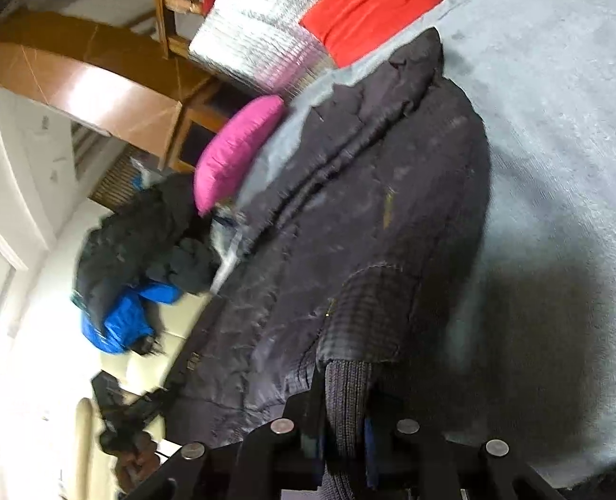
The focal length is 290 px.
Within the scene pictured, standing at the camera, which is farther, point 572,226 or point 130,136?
point 130,136

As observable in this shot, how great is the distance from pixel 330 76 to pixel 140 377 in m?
1.093

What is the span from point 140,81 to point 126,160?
373.1 centimetres

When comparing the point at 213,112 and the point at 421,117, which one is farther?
the point at 213,112

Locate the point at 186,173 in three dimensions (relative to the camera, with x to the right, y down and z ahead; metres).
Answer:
(-0.445, -0.287, 0.987)

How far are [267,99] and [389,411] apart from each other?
2.864 ft

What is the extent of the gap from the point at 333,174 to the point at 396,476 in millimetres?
332

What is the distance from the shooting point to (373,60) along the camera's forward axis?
0.560 metres

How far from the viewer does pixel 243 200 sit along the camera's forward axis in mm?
882

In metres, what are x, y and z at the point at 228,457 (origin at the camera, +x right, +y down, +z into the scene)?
(-0.025, 0.059, 0.068)

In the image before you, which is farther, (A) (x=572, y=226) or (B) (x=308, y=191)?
(B) (x=308, y=191)

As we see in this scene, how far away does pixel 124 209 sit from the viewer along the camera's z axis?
0.904m

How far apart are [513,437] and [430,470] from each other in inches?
3.51

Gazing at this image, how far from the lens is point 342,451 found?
76 mm

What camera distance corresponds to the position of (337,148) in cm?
33.8

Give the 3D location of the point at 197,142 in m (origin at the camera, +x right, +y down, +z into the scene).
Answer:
(-0.473, -0.467, 1.129)

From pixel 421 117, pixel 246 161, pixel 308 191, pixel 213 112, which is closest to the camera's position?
pixel 421 117

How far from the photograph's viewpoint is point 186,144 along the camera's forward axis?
3.762 feet

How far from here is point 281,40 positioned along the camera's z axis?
87.4cm

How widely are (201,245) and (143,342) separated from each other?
0.366m

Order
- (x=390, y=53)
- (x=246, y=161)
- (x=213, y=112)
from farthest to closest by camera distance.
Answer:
(x=213, y=112) > (x=246, y=161) > (x=390, y=53)

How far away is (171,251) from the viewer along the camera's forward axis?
84.7 centimetres

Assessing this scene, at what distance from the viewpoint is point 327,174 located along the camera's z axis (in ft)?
1.170
